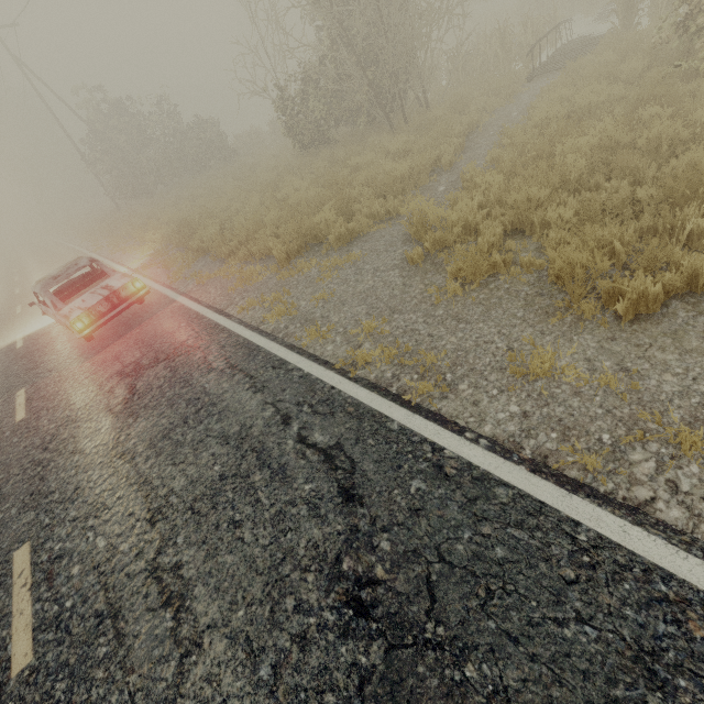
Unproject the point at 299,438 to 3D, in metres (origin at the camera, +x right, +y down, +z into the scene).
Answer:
(-0.55, 0.92, 3.73)

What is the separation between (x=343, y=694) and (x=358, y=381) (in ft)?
8.84

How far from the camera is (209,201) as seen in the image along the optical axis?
15.9 meters

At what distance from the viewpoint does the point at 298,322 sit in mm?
5871

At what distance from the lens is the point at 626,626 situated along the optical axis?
1.92 m

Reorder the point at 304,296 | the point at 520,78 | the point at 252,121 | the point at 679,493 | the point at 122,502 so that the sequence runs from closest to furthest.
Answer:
the point at 679,493
the point at 122,502
the point at 304,296
the point at 520,78
the point at 252,121

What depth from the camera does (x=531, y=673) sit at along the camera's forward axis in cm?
189

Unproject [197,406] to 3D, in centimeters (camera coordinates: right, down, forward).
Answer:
(-210, 74, 479)

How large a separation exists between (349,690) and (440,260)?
209 inches

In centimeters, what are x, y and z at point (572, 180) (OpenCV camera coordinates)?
(368, -285, 587)

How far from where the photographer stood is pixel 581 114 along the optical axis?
812 cm

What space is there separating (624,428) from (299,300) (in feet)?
16.6

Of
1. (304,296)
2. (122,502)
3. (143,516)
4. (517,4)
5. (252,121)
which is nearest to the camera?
(143,516)

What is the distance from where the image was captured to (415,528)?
266 centimetres

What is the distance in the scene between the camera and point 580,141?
6145 mm

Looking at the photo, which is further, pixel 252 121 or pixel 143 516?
pixel 252 121

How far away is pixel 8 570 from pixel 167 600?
7.65 ft

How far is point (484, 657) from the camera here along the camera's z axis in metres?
2.00

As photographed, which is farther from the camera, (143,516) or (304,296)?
(304,296)

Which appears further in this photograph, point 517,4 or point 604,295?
point 517,4

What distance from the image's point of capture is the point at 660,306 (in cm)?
350
